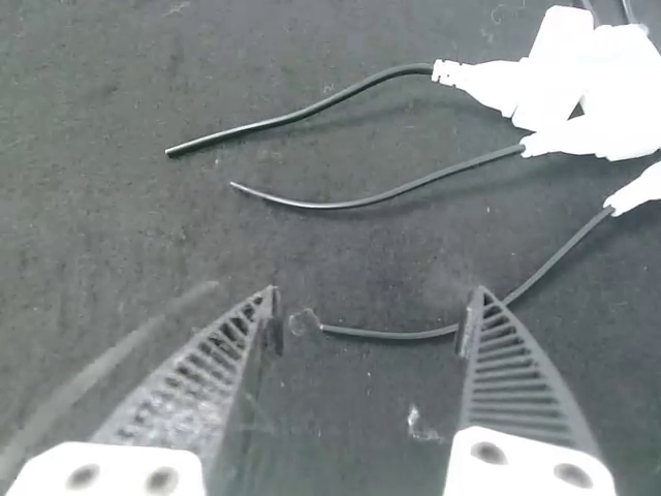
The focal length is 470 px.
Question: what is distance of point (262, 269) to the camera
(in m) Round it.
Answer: 0.19

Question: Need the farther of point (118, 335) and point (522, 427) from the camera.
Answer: point (118, 335)

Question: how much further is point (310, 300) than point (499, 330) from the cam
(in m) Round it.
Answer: 0.08

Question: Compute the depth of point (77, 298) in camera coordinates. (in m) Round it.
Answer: 0.20

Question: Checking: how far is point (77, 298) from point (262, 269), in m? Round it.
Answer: 0.08

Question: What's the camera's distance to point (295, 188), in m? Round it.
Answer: 0.21

